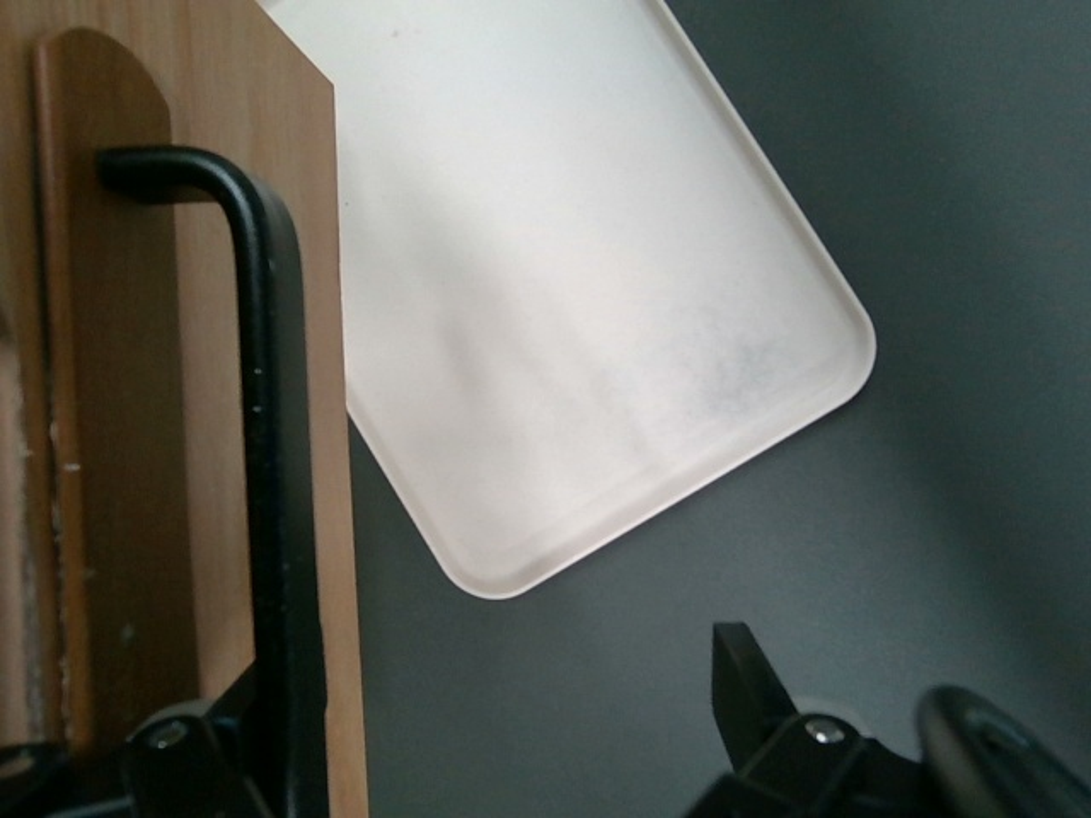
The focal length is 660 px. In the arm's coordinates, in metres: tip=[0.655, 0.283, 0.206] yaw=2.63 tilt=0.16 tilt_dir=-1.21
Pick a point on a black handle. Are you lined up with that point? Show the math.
Black handle: pixel (273, 426)
Going straight down, the gripper lands at: (585, 492)
Offset right in the image ≈ -0.033 m
Offset up in the image ≈ 0.053 m
Image right, in the arm's axes = (cos(yaw), sin(yaw)) = (cos(2.63), sin(2.63)) = (-0.872, 0.490)
Image up, in the arm's axes = (-sin(yaw), cos(yaw)) = (-0.490, -0.872)
Move = offset right * image right + offset up * image up = -0.033 * (-0.872, 0.490) + 0.053 * (-0.490, -0.872) = (0.003, -0.062) m
New position = tip + move = (0.655, 0.283) + (0.003, -0.062) = (0.658, 0.221) m
Distance to move = sqrt(0.003^2 + (-0.062)^2) = 0.062 m
Lined up (within 0.02 m)? 0.062 >= 0.02, so no
